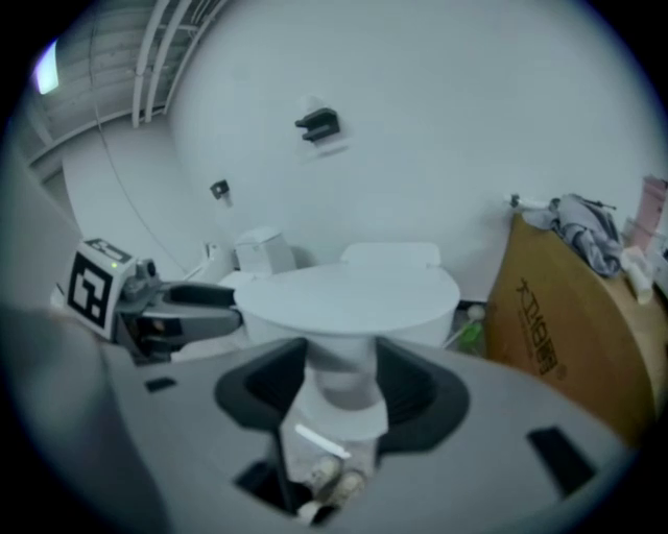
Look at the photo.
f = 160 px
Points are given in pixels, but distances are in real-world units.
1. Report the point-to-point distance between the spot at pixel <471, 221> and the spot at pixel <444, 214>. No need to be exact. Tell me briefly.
Around 128 millimetres.
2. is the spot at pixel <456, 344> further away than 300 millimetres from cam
yes
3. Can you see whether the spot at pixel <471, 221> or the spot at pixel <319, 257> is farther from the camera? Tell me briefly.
The spot at pixel <319, 257>, I'd say.
